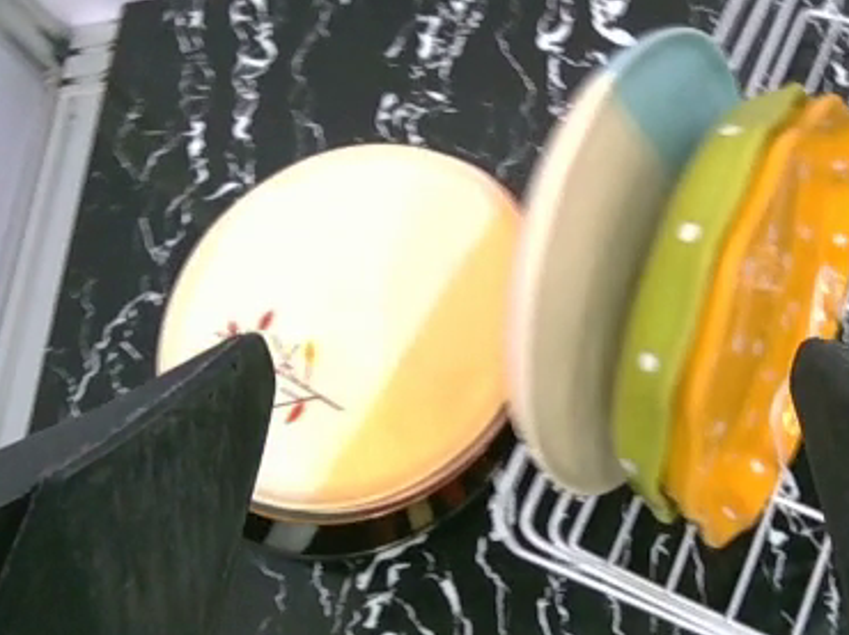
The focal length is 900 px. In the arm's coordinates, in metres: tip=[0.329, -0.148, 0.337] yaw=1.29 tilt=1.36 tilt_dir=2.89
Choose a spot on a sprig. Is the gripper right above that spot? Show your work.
Sprig: pixel (308, 354)
Going straight down, the gripper lands at: (644, 603)
Gap right in the image ≈ -0.167 m
Gap up in the image ≈ 0.117 m
Image right, in the arm's axes = (cos(yaw), sin(yaw)) = (cos(1.29), sin(1.29)) = (0.277, 0.961)
Image up, in the arm's axes = (-sin(yaw), cos(yaw)) = (-0.961, 0.277)
Move = gap right × image right + gap up × image up = -0.167 × (0.277, 0.961) + 0.117 × (-0.961, 0.277) = (-0.159, -0.128) m
Target = tip + move = (0.329, -0.148) + (-0.159, -0.128) = (0.170, -0.276) m
Length of the move = √((-0.159)² + (-0.128)²) = 0.204 m
Lined up (within 0.02 m)? 0.204 ≥ 0.02, so no
